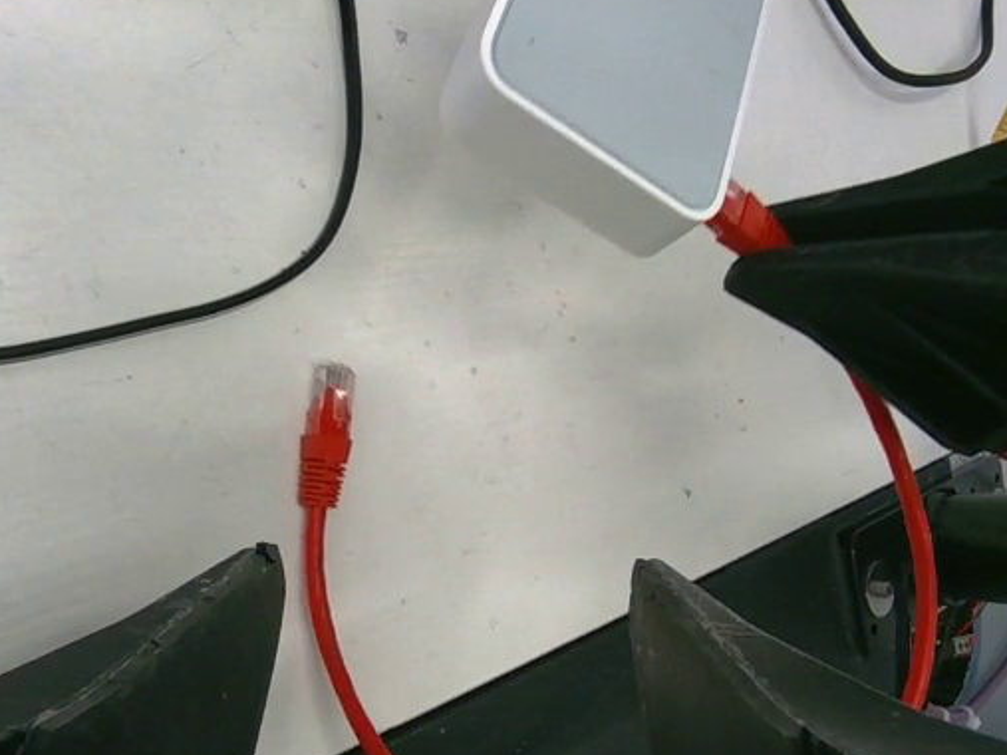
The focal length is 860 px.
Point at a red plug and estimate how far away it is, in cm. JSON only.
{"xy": [326, 444], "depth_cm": 26.0}
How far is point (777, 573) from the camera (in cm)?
41.2
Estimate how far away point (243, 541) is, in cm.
24.8
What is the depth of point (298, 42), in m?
0.264
